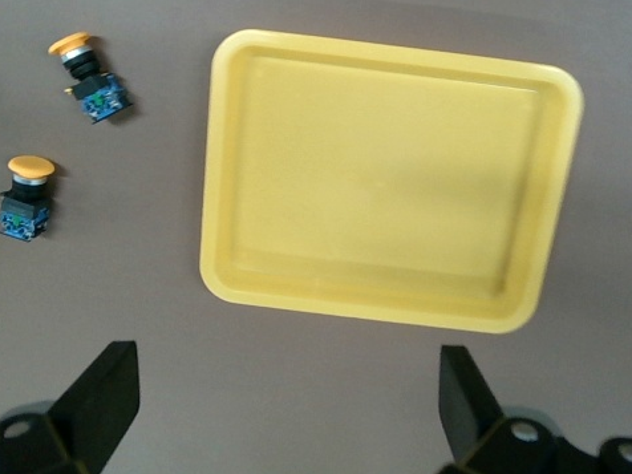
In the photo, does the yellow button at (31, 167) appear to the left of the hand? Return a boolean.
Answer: true
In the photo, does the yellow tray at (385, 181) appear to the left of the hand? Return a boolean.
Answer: false
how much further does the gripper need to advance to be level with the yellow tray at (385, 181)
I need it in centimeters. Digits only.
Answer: 34.3
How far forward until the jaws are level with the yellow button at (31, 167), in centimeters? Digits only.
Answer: 32.7
